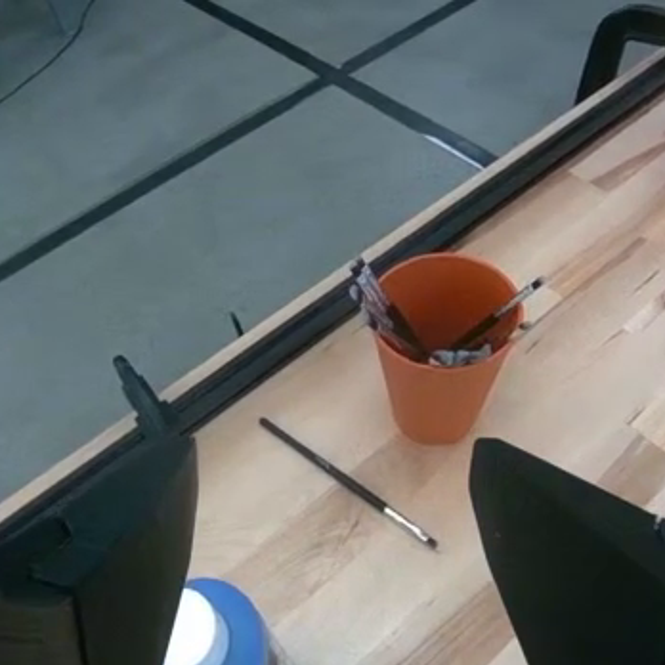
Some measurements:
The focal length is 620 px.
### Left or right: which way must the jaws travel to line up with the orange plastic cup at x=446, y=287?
For the orange plastic cup at x=446, y=287, it's right.

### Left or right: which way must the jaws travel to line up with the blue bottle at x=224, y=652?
For the blue bottle at x=224, y=652, it's left.

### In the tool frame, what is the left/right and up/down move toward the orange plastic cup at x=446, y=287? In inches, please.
It's 3.2 in to the right and 1.3 in down in the gripper's frame.

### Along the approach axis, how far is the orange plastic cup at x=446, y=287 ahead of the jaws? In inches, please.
The orange plastic cup at x=446, y=287 is 10.2 in ahead.

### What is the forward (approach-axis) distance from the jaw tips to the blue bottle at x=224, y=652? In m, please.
Estimated 0.067 m.

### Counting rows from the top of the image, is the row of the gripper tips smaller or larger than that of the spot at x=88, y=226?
The row number is larger for the gripper tips.

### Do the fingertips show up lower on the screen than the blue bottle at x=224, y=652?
No.

